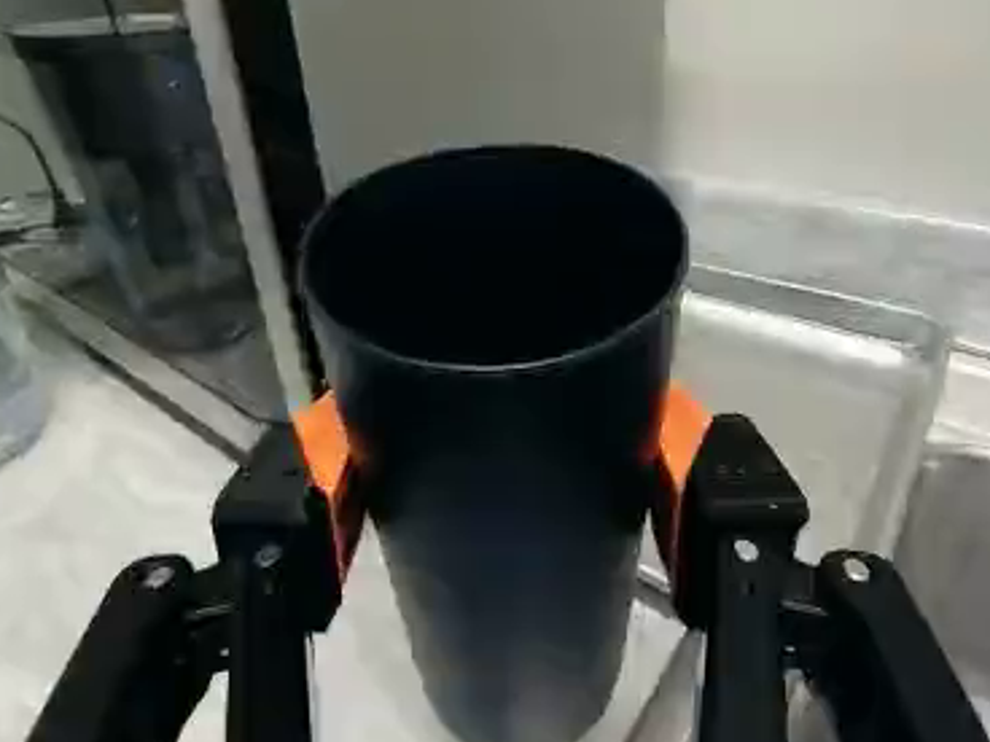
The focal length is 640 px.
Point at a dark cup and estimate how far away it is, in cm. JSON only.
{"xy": [490, 289], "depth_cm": 18.3}
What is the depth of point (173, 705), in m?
0.116
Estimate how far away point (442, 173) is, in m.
0.162
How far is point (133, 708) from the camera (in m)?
0.101
